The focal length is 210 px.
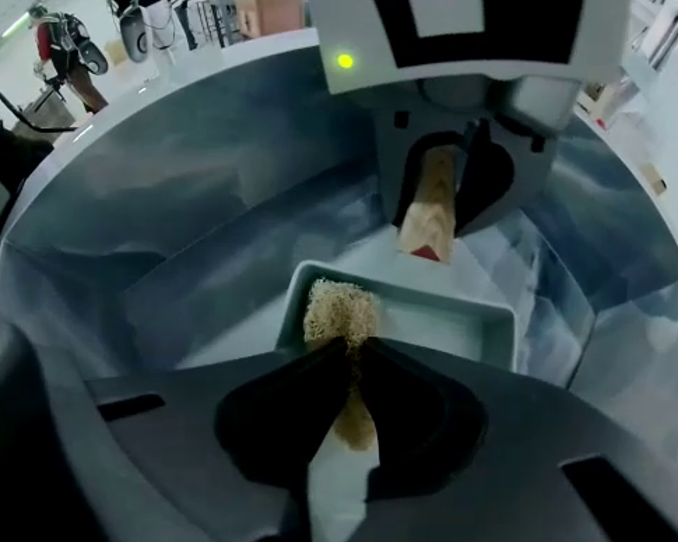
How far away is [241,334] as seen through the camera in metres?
0.152

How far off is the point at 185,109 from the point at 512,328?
25.4 centimetres

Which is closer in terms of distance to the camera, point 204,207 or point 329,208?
point 204,207

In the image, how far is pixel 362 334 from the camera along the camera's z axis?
11.6cm

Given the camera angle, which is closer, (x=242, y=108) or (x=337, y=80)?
(x=337, y=80)

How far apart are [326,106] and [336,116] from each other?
1.5cm

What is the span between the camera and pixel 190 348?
146 millimetres

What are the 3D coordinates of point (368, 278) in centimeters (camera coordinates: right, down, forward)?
(1.9, 0.5, 13.4)

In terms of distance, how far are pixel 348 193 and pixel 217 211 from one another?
0.117 m

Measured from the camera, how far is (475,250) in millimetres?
179

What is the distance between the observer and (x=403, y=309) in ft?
0.527

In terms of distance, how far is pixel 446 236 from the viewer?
13.3cm

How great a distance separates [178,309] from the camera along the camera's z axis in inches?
6.04

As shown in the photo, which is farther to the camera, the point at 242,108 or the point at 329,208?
the point at 329,208

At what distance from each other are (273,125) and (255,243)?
0.094 meters

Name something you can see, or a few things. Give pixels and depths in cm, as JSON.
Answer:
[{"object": "pan", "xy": [434, 333], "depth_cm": 15.6}, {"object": "scrubber", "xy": [337, 310], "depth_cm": 12.9}, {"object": "handle", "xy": [429, 218], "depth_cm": 13.3}]

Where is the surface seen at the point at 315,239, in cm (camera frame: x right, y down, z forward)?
(-2.0, -2.6, 17.5)

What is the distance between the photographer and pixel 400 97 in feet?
0.245
